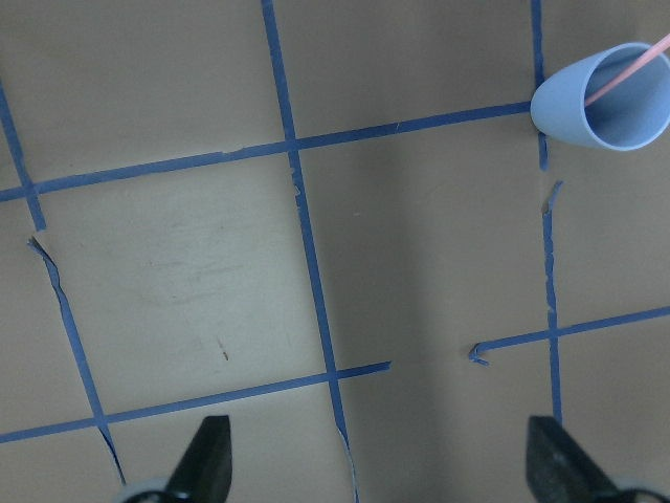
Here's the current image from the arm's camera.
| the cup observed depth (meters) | 0.437 |
